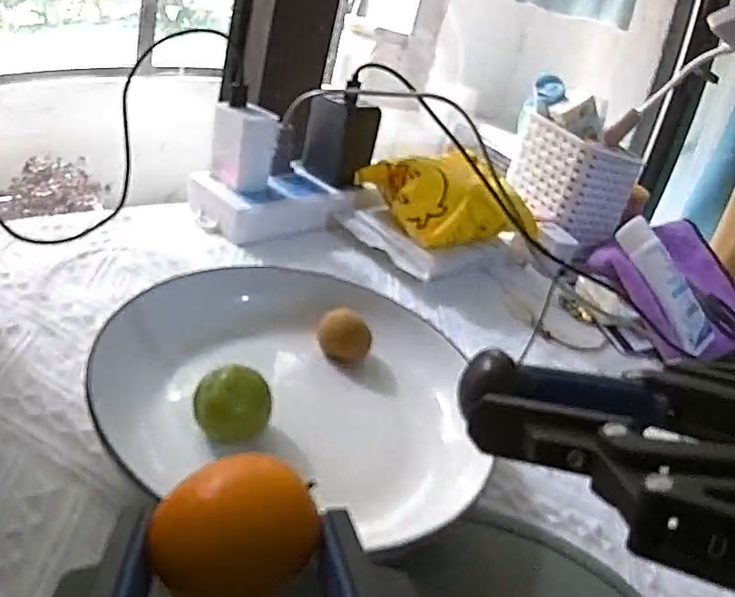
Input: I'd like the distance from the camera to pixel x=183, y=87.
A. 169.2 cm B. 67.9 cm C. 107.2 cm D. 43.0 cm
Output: A
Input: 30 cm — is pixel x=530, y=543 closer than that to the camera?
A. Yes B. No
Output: A
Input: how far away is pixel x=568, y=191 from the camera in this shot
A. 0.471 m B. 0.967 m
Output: A
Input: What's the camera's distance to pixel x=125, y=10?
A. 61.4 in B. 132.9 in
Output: A
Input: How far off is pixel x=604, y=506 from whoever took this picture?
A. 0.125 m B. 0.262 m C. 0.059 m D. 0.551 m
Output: B
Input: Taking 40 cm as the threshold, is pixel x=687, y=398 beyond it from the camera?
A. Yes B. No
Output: B
